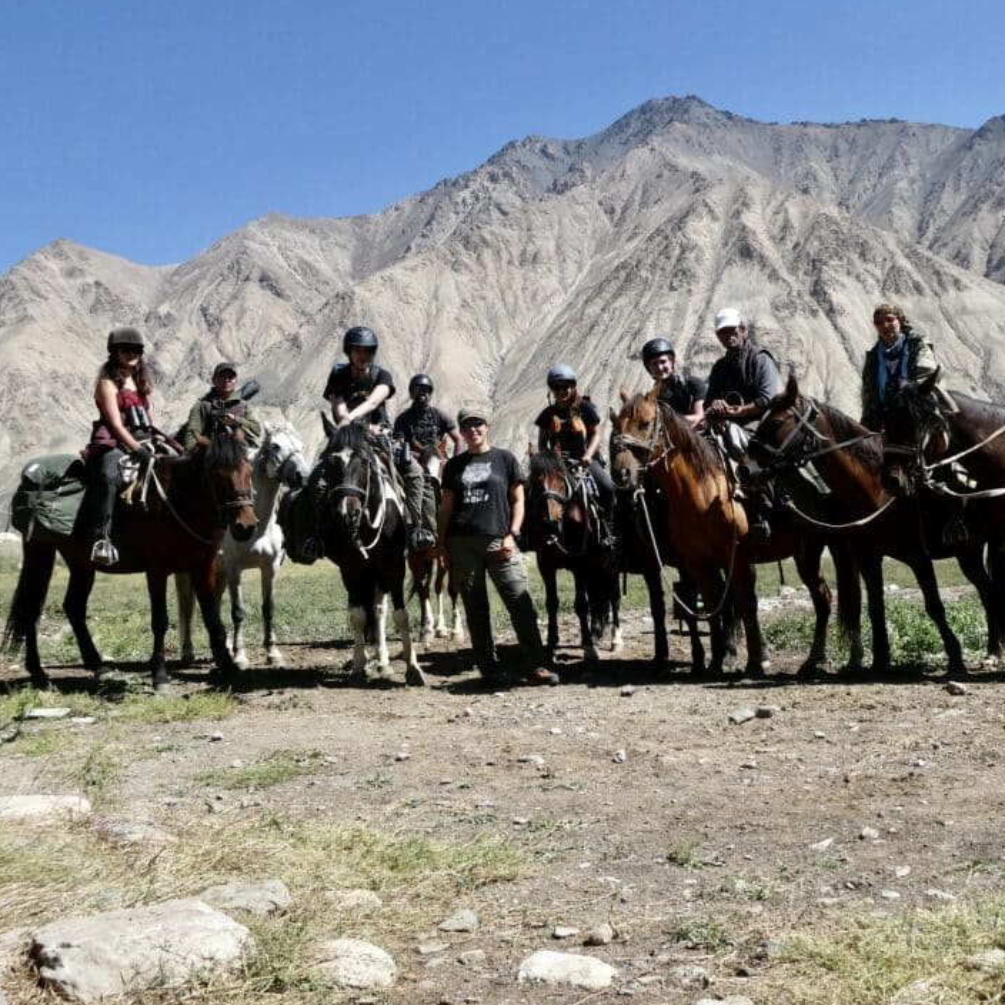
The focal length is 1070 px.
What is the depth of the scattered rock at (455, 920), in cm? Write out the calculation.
Opposite edges: (438, 924), (478, 924)
Actual size ≈ 16.3 cm
Size in pixels = 478 − 438 = 40 px
Depth = focal length × actual size ÷ size in pixels = 1070 × 16.3 ÷ 40 = 436.0 cm
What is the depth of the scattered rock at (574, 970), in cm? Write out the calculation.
Opposite edges: (519, 963), (617, 976)
Actual size ≈ 36.0 cm
Size in pixels = √((617 − 519)² + (976 − 963)²) = 99 px
Depth = focal length × actual size ÷ size in pixels = 1070 × 36.0 ÷ 99 = 389.1 cm
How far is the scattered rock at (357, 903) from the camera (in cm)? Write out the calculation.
Opposite edges: (326, 901), (382, 901)
Actual size ≈ 23.6 cm
Size in pixels = 382 − 326 = 56 px
Depth = focal length × actual size ÷ size in pixels = 1070 × 23.6 ÷ 56 = 450.9 cm
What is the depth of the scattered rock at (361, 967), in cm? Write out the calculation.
Opposite edges: (314, 964), (398, 970)
Actual size ≈ 30.5 cm
Size in pixels = √((398 − 314)² + (970 − 964)²) = 84 px
Depth = focal length × actual size ÷ size in pixels = 1070 × 30.5 ÷ 84 = 388.5 cm
